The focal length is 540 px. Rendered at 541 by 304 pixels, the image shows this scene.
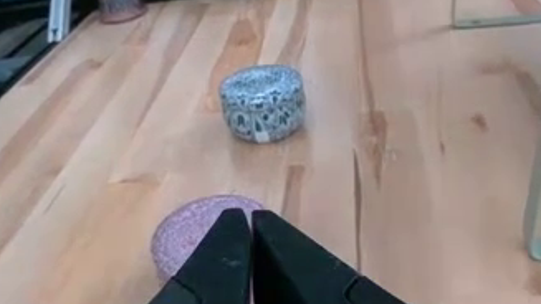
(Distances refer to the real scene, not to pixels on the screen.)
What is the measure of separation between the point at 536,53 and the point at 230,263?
44.1 centimetres

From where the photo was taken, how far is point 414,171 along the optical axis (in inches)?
13.71

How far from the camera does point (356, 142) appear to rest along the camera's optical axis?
15.00 inches

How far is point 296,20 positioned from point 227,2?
0.133 meters

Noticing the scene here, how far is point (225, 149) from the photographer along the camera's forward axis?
396 mm

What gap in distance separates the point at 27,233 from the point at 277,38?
1.062ft

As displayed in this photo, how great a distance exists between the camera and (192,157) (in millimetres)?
392

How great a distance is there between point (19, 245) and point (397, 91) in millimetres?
299

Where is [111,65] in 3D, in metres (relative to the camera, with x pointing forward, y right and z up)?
(0.567, -0.173, 0.094)

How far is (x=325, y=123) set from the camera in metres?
0.410

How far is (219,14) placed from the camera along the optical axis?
0.647 metres

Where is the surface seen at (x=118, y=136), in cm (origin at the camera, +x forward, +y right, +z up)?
(43.5, -12.6, 1.3)

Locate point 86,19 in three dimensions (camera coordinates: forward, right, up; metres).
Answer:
(0.722, -0.255, 0.185)

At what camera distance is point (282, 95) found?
375 millimetres

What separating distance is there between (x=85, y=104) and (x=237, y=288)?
45.9cm

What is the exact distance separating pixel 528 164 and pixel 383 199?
90 mm

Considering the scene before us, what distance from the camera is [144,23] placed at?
0.663m

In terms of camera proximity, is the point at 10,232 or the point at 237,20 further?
the point at 237,20

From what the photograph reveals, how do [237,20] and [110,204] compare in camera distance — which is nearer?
[110,204]

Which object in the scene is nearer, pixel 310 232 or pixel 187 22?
pixel 310 232

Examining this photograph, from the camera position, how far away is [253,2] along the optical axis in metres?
0.668

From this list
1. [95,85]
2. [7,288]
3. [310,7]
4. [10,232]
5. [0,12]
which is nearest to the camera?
[7,288]

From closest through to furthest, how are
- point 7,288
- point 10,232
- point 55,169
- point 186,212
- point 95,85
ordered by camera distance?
point 186,212 < point 7,288 < point 10,232 < point 55,169 < point 95,85
